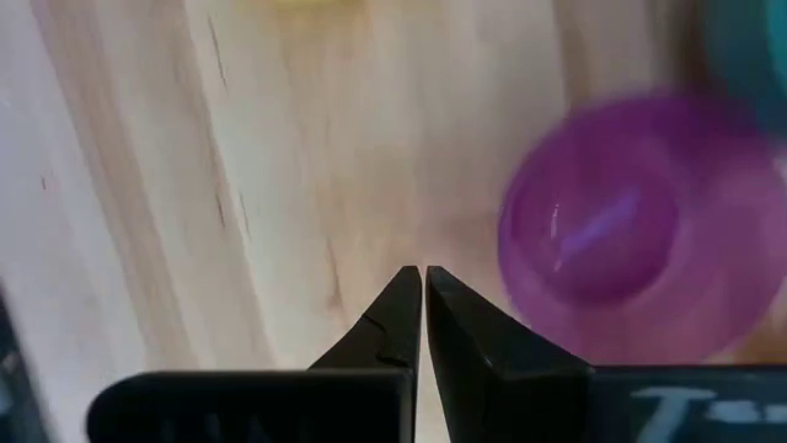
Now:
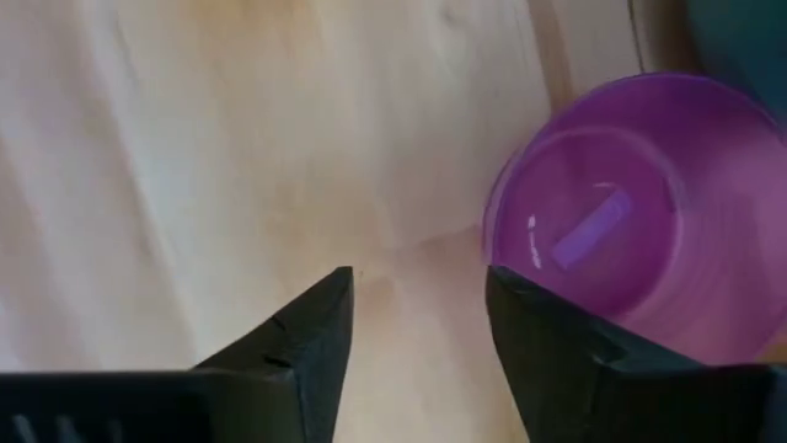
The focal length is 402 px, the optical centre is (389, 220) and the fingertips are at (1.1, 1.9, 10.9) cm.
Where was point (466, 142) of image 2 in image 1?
[493, 134]
